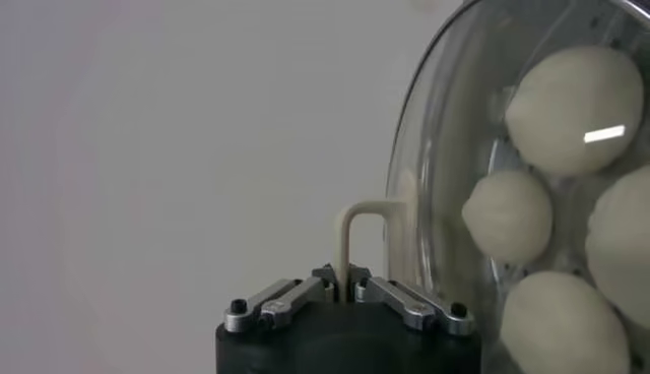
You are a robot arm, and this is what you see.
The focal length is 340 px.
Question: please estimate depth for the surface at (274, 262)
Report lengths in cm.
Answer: 50.5 centimeters.

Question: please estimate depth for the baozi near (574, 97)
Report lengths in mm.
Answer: 198 millimeters.

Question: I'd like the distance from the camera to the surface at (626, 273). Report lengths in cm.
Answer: 15.1 centimeters.

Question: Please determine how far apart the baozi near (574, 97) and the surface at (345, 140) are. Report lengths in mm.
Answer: 348 millimeters.

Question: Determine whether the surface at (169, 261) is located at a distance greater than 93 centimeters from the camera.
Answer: No.

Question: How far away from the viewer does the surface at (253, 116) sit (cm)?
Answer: 51.4 centimeters.

